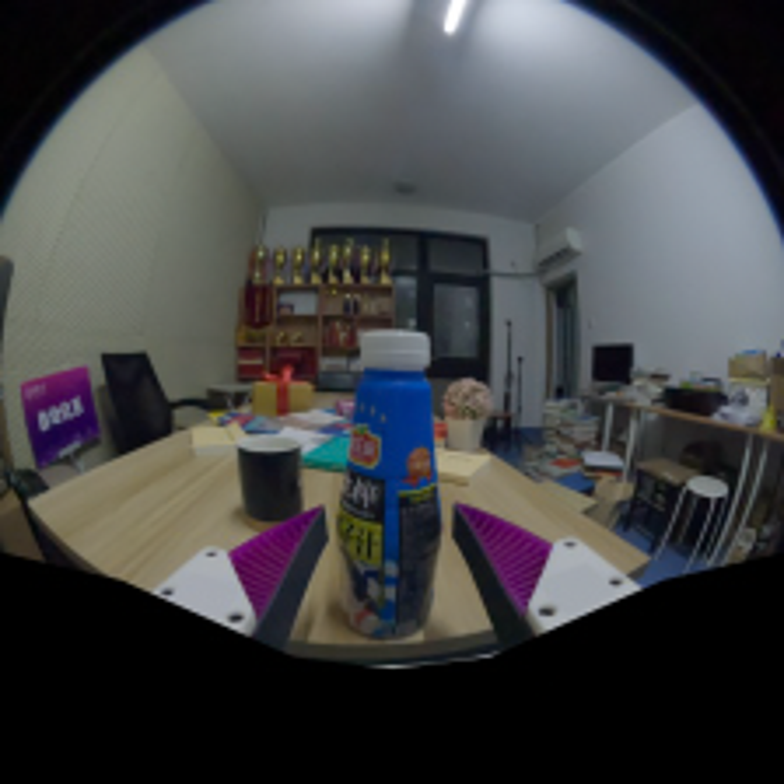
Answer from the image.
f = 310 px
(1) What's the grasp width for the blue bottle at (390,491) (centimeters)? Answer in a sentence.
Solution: The estimated width of the blue bottle at (390,491) is 5 cm.
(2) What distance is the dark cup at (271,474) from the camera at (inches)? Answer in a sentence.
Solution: The distance between the lens and the dark cup at (271,474) is 12 in.
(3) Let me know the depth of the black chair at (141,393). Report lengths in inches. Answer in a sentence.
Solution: Seen from the camera, the black chair at (141,393) lies at a depth of 51 in.
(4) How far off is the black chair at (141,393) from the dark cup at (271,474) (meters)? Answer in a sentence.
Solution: A string stretched from the dark cup at (271,474) to the black chair at (141,393) would measure 1.66 m.
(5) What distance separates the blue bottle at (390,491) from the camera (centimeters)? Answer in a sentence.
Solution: Looking through the camera, the blue bottle at (390,491) is about 15 cm away.
